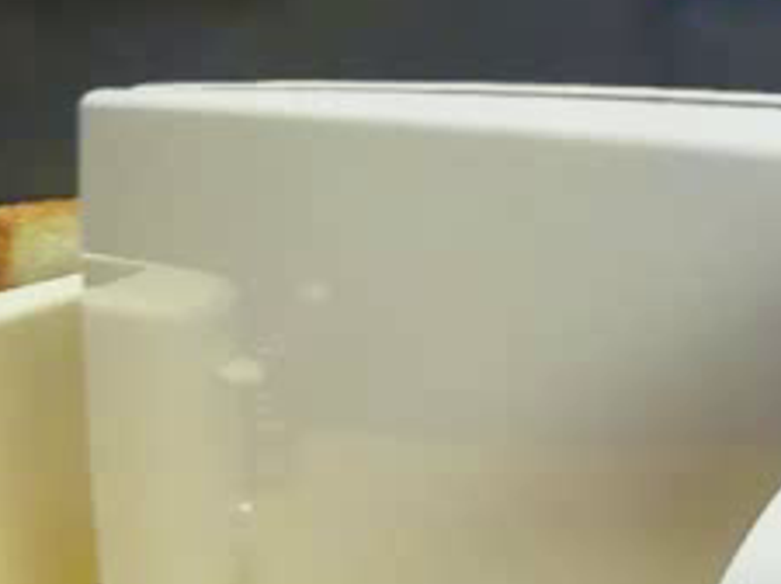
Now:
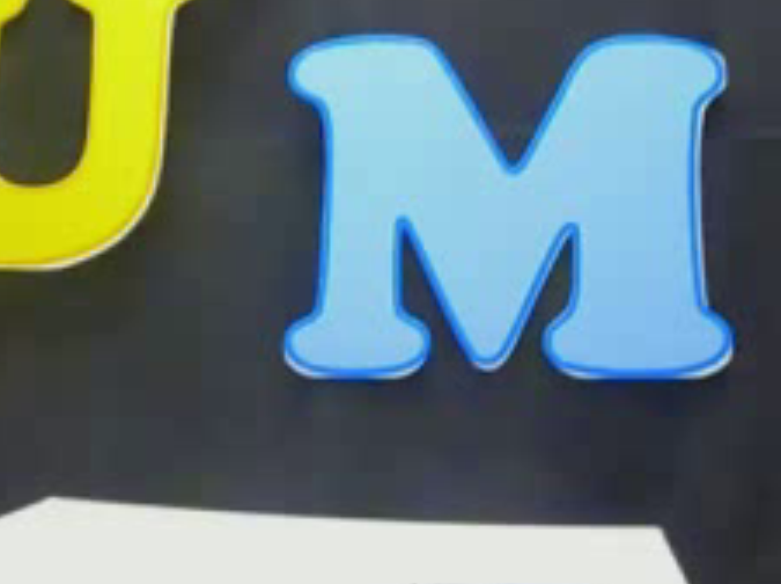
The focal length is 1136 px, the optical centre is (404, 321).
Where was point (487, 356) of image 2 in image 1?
out of view
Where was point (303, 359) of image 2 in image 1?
out of view
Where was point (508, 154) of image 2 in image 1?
out of view
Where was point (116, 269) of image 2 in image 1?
out of view
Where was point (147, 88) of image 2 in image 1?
out of view
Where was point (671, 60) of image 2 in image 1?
out of view
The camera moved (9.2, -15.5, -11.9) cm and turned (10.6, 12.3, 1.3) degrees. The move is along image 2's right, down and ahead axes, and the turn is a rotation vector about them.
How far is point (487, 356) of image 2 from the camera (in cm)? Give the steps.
Same point in image 1: out of view, so can't triangulate
Depth by eye ≈ 83.9 cm
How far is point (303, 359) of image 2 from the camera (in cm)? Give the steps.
Same point in image 1: out of view, so can't triangulate
Depth by eye ≈ 85.4 cm
